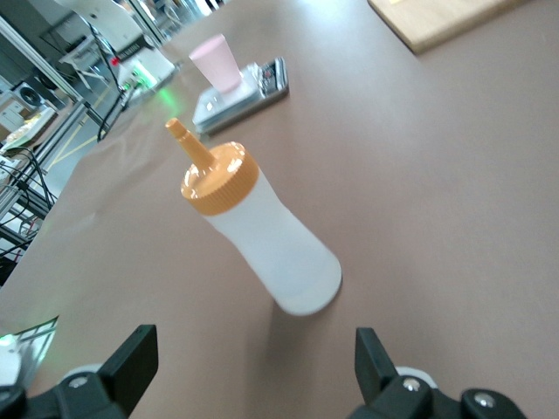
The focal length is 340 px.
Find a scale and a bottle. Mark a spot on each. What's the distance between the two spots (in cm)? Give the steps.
Scale: at (265, 85), depth ≈ 64.8 cm
Bottle: at (225, 185), depth ≈ 20.8 cm
Gap in the image plane ≈ 22.6 cm
Depth gap = 64.8 - 20.8 = 44.0 cm
Distance = √(gap in the image plane² + depth gap²) = √(22.6² + 44.0²) = 49.5 cm
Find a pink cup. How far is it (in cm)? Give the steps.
Pixel: (212, 57)
Edges: (204, 43), (236, 86)
Size in pixels = √((236 - 204)² + (86 - 43)²) = 54 px
Real size ≈ 10.3 cm
Depth = focal length · real size / size in pixels = 340 · 10.3 / 54 = 64.9 cm
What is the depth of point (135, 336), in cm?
13.6
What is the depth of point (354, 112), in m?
0.479
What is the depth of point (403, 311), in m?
0.261
